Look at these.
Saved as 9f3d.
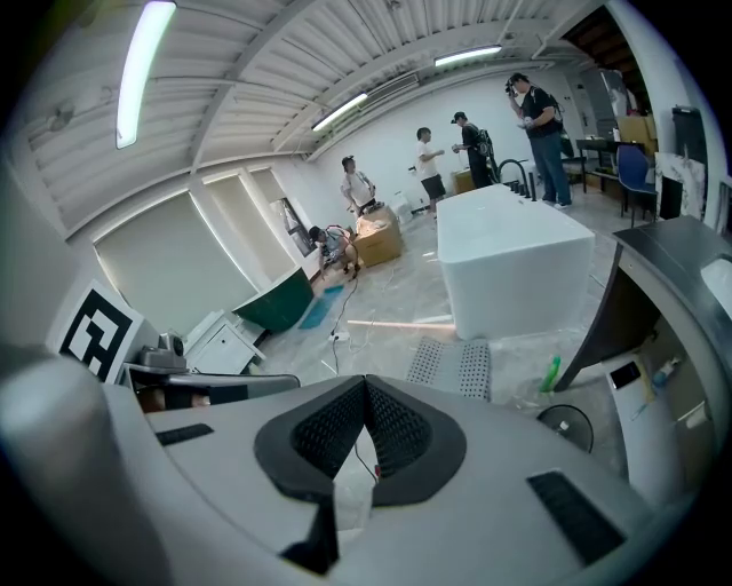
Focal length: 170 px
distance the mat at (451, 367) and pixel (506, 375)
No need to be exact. 0.3 m
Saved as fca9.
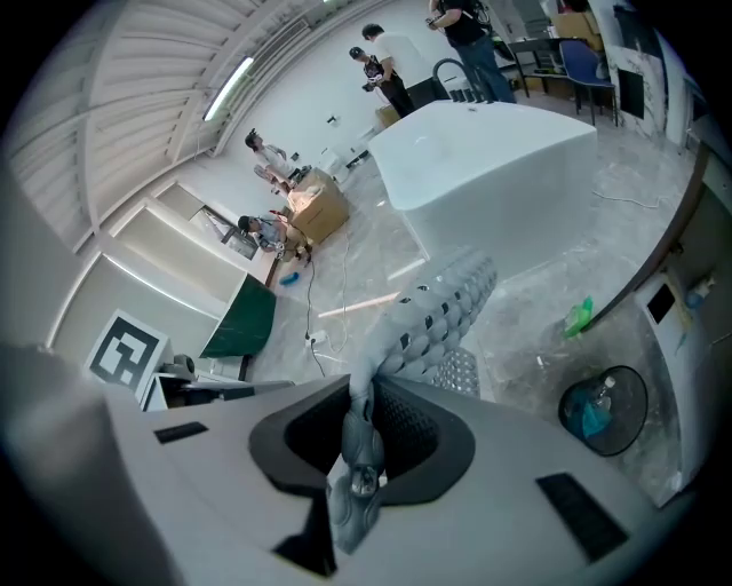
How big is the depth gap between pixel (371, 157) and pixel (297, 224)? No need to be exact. 0.9 m
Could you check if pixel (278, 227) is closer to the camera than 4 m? yes
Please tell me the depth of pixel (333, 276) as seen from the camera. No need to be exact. 1.6 m
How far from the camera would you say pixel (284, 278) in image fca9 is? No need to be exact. 2.4 m
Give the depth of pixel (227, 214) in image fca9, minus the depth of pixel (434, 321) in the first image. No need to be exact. 1.5 m
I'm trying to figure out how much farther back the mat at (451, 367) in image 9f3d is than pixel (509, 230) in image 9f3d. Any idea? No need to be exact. 0.2 m
